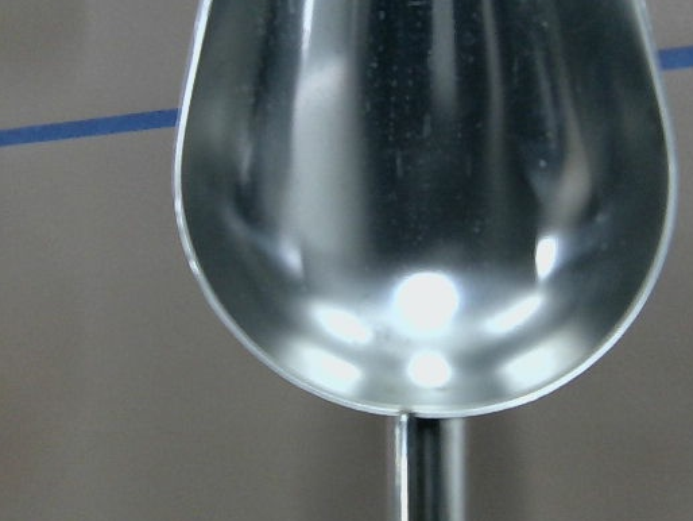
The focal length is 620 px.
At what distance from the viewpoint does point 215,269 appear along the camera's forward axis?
0.528 feet

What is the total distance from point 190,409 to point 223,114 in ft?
0.641

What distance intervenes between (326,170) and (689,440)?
20.8cm

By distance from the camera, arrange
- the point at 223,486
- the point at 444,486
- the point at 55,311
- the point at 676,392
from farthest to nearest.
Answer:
the point at 55,311
the point at 223,486
the point at 676,392
the point at 444,486

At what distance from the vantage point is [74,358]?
1.104ft

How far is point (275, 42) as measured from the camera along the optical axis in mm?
167

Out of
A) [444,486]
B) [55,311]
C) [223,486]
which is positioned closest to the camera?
[444,486]

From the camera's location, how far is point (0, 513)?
0.334m

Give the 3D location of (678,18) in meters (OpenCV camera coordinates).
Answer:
(0.157, -0.114, 0.288)

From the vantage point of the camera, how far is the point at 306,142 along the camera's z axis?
0.552 feet

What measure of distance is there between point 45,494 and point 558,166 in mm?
307

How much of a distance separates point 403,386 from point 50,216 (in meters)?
0.269

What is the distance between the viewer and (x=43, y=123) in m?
0.360

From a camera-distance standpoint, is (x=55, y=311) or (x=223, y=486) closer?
(x=223, y=486)

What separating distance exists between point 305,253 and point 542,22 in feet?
0.292

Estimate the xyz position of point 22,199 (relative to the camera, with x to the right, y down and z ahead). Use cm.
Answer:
(-18.2, -3.5, 35.6)

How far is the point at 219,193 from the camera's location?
0.543 ft

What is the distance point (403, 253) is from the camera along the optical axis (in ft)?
0.545

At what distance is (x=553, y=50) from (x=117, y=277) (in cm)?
25.5

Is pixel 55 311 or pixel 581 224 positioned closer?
pixel 581 224

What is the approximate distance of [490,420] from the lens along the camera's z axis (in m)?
0.284

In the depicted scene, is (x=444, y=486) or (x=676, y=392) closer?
(x=444, y=486)

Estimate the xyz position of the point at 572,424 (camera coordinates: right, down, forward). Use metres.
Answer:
(0.101, 0.073, 0.276)
